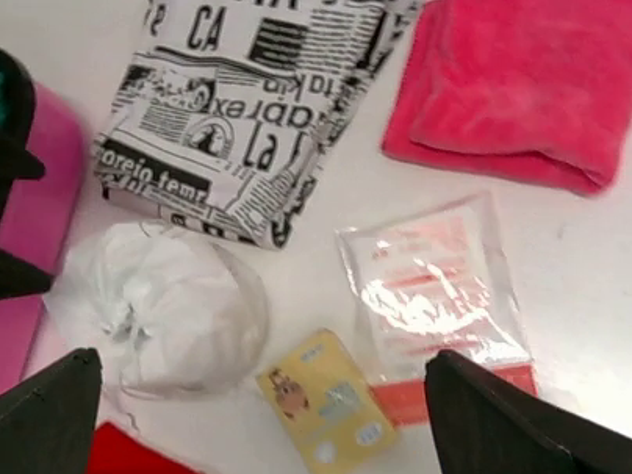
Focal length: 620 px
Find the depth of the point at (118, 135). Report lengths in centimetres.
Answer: ~52.1 cm
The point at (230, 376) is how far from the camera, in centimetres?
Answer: ~45.6 cm
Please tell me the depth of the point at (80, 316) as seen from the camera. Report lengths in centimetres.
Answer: ~42.0 cm
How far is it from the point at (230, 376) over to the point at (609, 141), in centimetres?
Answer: ~30.8 cm
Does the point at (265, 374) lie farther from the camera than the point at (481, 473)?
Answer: Yes
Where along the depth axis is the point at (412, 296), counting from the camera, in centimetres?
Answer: ~44.9 cm
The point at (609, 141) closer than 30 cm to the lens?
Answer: No
